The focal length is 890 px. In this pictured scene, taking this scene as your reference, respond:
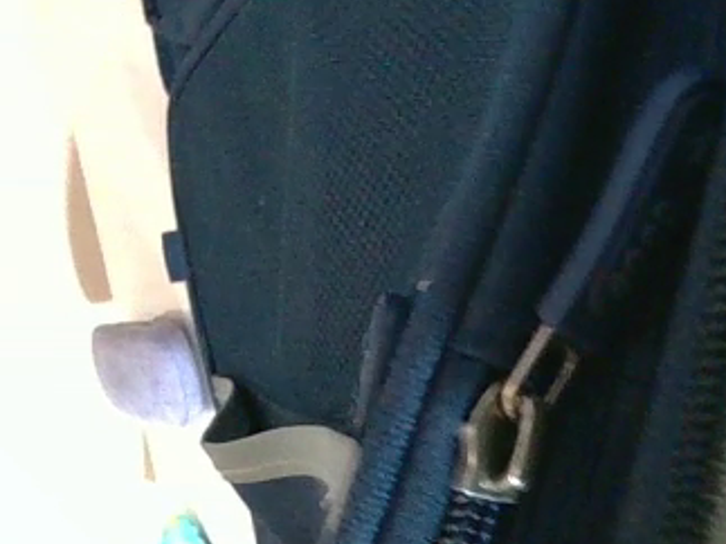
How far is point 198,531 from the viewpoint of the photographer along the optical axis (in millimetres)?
610

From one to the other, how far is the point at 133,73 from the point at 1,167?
0.721 feet

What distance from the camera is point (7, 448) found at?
0.689 meters

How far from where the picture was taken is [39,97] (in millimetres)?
724

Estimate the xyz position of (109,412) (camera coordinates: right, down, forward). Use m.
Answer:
(-0.203, 0.114, 0.725)

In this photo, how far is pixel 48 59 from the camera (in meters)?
0.718

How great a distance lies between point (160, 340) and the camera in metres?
0.529

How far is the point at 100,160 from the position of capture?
0.643 m

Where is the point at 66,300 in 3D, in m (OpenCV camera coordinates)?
(-0.232, 0.024, 0.719)

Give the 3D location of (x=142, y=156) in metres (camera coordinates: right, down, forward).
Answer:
(-0.132, -0.069, 0.557)

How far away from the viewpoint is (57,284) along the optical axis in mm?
717

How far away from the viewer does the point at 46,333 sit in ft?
2.329

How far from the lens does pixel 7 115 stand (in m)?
0.712

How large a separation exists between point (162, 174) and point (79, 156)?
0.192m
